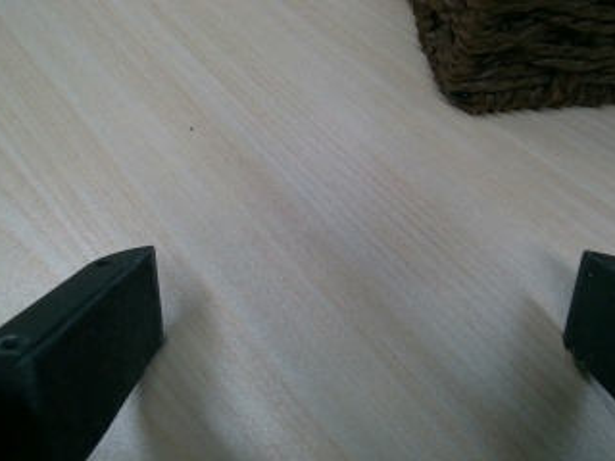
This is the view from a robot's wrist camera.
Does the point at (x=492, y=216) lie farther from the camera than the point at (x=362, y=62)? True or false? False.
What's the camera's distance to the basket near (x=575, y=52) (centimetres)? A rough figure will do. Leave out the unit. 11
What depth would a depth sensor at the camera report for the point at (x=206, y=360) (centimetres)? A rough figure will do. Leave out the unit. 9
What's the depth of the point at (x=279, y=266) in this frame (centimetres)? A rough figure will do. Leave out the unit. 10
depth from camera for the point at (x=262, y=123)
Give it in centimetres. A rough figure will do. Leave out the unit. 13
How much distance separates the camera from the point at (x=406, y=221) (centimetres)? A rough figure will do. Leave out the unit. 11
